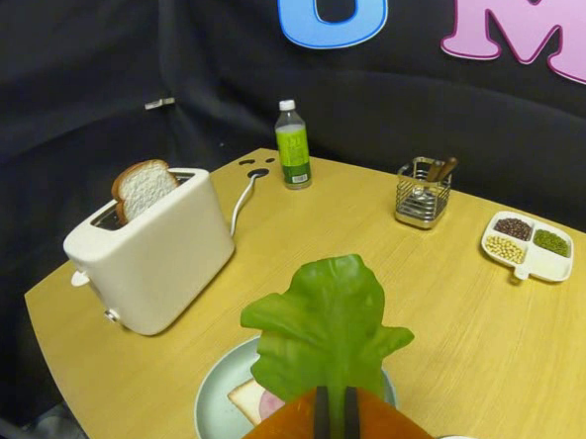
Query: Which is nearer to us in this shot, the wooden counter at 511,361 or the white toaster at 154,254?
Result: The wooden counter.
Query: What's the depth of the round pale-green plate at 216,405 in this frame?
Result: 264 mm.
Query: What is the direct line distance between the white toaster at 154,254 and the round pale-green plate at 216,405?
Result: 206 mm.
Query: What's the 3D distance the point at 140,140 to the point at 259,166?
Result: 478 mm.
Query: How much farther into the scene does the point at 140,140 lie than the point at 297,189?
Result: 294 mm.
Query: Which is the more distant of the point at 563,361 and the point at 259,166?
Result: The point at 259,166.
